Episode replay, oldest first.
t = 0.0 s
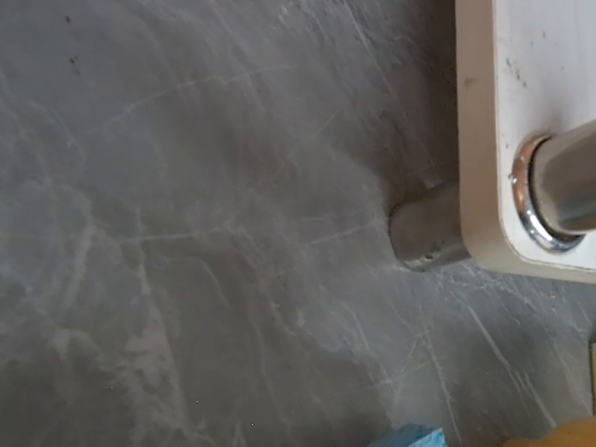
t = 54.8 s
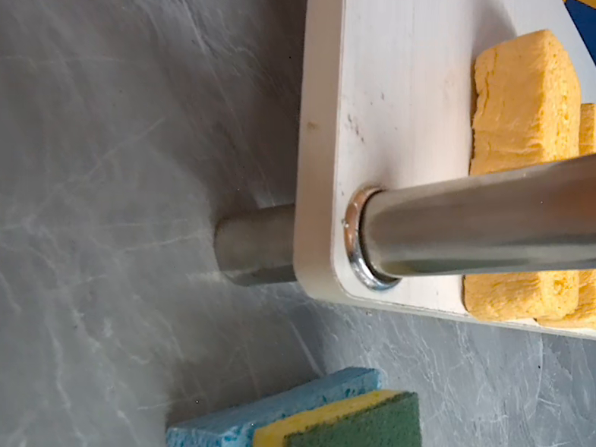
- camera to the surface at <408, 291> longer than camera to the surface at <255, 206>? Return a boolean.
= false
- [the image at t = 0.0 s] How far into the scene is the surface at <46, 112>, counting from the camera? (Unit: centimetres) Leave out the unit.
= 15.1
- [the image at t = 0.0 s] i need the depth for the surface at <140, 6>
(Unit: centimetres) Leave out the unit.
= 16.5
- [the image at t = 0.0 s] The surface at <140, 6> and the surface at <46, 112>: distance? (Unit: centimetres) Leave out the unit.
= 3.8
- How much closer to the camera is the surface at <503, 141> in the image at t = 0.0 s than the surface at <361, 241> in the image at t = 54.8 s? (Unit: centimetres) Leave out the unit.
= 2.8
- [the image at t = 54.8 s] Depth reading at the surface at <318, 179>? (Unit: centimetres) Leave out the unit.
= 15.3
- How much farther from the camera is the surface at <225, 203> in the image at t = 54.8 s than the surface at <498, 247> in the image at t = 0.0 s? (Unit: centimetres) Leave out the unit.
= 8.3
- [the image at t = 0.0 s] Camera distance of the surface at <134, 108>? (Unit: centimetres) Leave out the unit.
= 15.9
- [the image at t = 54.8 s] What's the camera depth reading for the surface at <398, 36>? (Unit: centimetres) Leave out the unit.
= 17.6
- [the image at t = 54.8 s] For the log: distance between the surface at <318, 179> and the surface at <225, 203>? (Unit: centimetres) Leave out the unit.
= 6.0
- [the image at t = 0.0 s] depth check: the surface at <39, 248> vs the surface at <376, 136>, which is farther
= surface at <376, 136>
